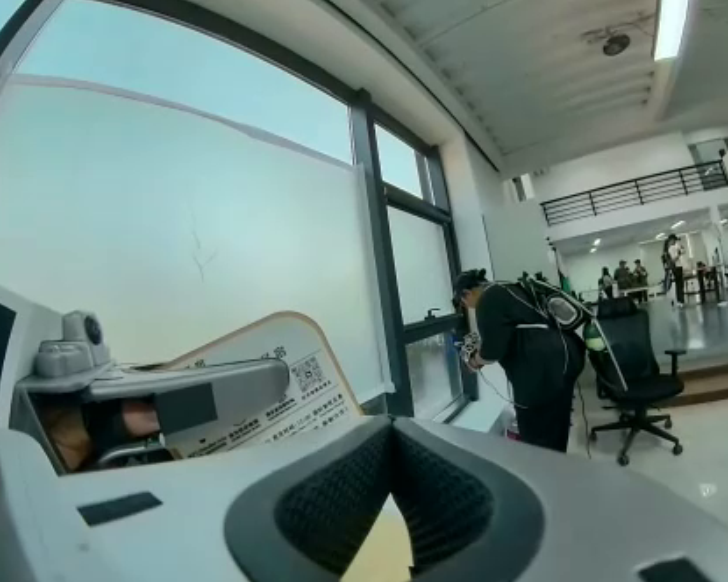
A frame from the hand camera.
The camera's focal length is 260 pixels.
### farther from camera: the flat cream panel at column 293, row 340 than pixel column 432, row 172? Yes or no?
No

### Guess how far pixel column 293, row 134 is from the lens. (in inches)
About 46.2 inches

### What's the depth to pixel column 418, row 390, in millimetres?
About 1590 millimetres

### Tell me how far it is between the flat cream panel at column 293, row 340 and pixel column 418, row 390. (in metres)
About 1.593 metres

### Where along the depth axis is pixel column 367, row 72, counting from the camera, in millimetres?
About 1311 millimetres

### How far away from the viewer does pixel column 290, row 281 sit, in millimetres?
About 1041 millimetres

